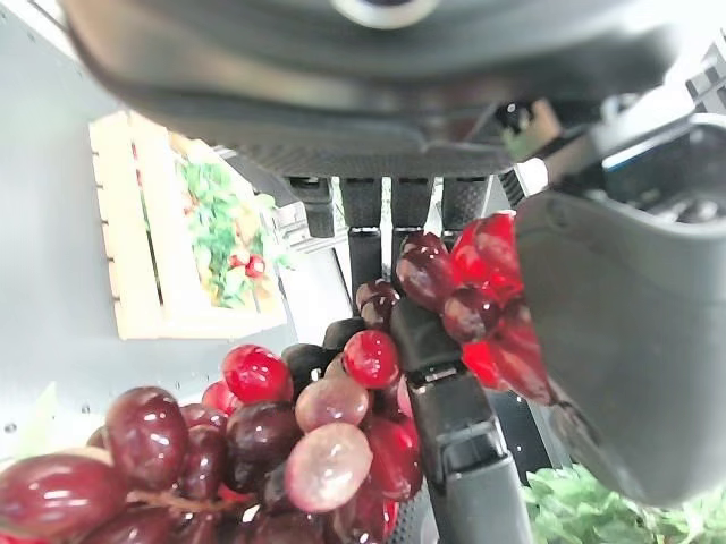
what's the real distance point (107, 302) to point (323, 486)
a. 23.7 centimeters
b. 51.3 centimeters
b. 51.3 centimeters

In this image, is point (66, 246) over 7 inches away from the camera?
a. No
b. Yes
b. Yes

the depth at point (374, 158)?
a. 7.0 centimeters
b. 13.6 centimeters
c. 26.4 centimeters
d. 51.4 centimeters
a. 7.0 centimeters

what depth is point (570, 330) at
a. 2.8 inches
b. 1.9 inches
a. 2.8 inches

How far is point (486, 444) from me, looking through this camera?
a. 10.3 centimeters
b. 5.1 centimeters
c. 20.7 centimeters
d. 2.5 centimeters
a. 10.3 centimeters

